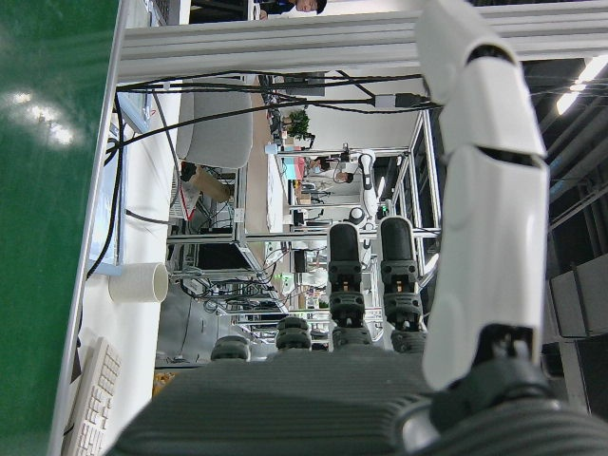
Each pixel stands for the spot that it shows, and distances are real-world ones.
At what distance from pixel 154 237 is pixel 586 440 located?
115.6cm

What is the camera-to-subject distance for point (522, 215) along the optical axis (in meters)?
0.08

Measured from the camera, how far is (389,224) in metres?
0.22

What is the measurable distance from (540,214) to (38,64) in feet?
0.93

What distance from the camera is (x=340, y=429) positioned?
0.261 ft

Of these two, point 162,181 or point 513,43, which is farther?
point 162,181

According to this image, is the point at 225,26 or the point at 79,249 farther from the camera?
the point at 225,26

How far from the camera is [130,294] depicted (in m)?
0.89

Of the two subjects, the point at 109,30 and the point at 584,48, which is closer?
the point at 109,30

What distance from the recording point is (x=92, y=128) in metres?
0.32

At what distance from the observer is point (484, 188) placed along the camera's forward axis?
0.261 feet

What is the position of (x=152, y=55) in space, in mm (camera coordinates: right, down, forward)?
(-185, -212, 532)

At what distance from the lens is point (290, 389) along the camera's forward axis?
93 mm

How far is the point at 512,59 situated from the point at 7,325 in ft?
0.83

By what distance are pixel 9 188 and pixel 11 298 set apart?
5.8 centimetres

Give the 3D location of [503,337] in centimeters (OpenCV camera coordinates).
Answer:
(3.5, 1.9, 7.7)

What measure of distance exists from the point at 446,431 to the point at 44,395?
0.869 ft

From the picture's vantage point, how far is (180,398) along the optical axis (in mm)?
91

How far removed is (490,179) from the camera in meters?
0.08

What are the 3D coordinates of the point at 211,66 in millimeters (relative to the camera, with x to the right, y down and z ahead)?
(-113, -198, 530)

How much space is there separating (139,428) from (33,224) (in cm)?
21.4

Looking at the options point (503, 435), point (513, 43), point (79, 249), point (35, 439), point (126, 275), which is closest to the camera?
point (503, 435)

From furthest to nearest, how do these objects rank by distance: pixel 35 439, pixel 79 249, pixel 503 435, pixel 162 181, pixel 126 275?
pixel 162 181, pixel 126 275, pixel 79 249, pixel 35 439, pixel 503 435
